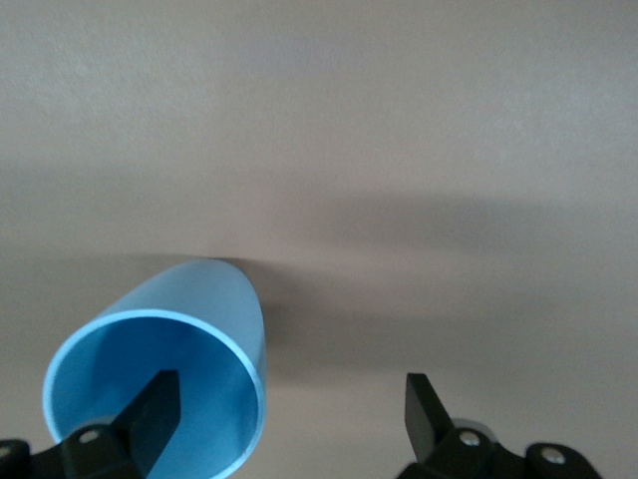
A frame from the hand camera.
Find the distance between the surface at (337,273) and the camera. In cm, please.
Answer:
23.9 centimeters.
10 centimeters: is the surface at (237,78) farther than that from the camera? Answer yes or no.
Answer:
Yes.
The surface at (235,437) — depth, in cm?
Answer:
16.3 centimeters.
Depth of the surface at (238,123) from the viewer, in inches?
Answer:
8.4 inches.
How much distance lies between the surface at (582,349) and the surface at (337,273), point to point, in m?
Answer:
0.177 meters.
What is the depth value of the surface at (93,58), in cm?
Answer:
20.3 centimeters.
